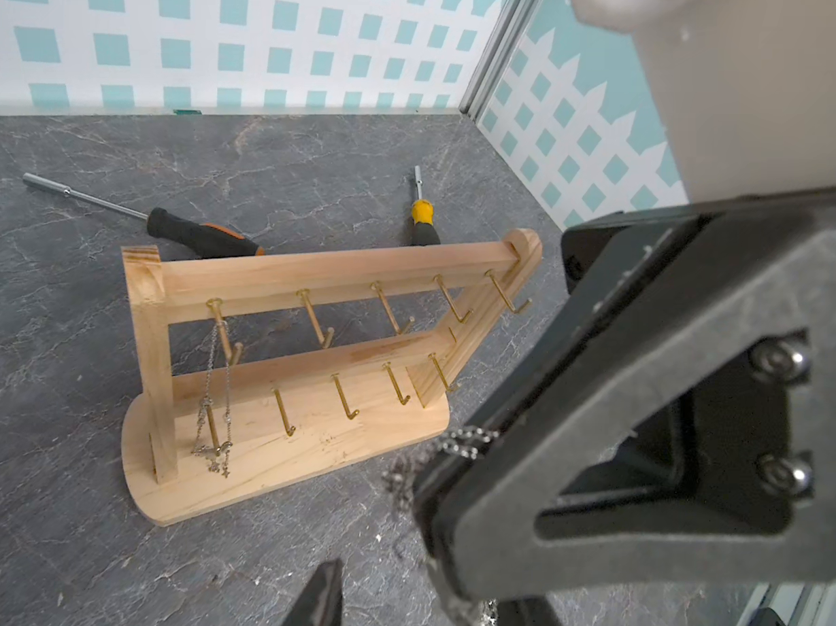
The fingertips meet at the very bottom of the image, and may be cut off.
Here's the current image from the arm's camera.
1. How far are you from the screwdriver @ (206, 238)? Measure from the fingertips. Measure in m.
0.373
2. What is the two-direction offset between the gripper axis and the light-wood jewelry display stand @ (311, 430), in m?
left by 0.084; down by 0.136
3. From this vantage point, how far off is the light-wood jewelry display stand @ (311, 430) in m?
0.358
